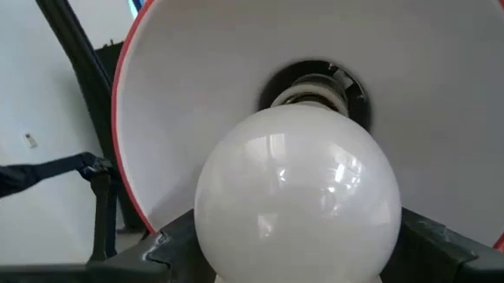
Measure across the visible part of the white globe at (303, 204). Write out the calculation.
Physical size ≈ 5.4 cm
Endpoints: (215, 269), (380, 149)
Size in pixels = √((380 − 215)² + (269 − 149)²) = 204 px
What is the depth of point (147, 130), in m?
0.128
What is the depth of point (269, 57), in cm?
13.8
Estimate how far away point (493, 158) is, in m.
0.109
